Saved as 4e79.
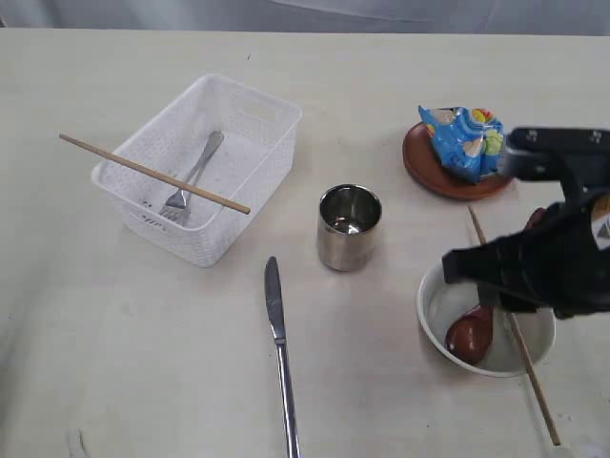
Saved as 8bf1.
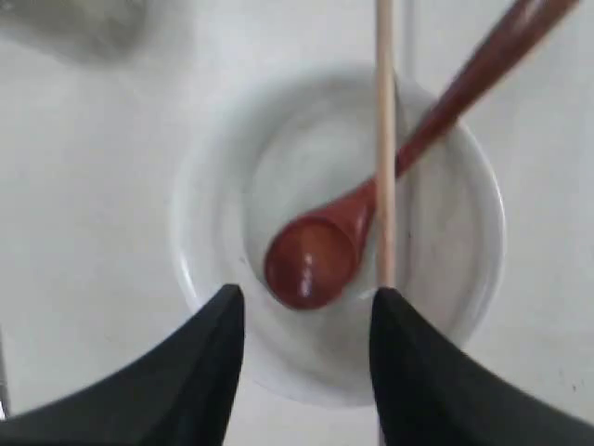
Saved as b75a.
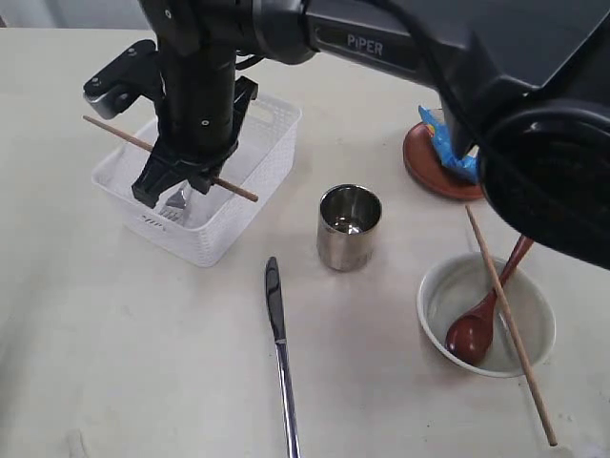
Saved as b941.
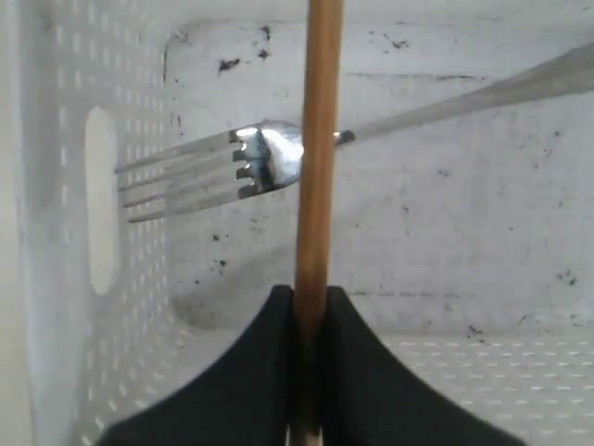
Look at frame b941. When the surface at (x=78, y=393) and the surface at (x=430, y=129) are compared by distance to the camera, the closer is the surface at (x=78, y=393).
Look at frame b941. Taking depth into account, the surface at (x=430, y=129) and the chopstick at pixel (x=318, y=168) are 4.1 inches apart.
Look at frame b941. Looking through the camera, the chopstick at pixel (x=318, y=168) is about 3.9 inches away.
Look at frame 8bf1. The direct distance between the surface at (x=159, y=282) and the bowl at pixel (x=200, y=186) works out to 2.2 inches.
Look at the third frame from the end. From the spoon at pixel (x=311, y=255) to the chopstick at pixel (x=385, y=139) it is 2.6 inches.
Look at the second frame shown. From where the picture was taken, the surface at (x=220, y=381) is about 3.6 inches away.
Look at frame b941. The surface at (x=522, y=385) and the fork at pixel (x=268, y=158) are 5.2 inches apart.
